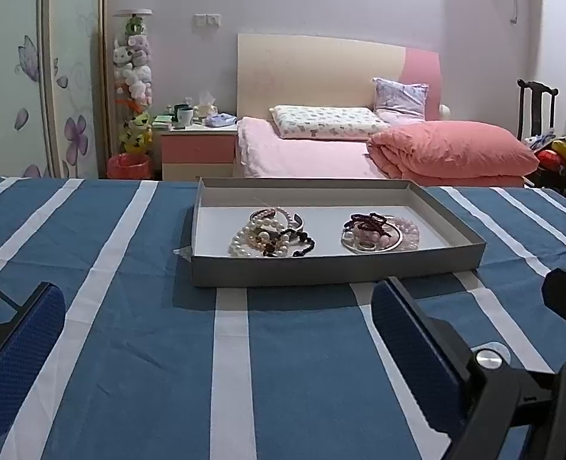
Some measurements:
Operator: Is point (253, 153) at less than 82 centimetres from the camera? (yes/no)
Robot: No.
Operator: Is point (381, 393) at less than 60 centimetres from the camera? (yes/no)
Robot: Yes.
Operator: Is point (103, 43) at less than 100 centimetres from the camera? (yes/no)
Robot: No.
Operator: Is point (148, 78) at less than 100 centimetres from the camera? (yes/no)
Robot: No.
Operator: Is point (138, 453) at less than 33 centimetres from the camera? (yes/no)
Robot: Yes.
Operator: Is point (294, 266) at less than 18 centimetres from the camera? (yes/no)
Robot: No.
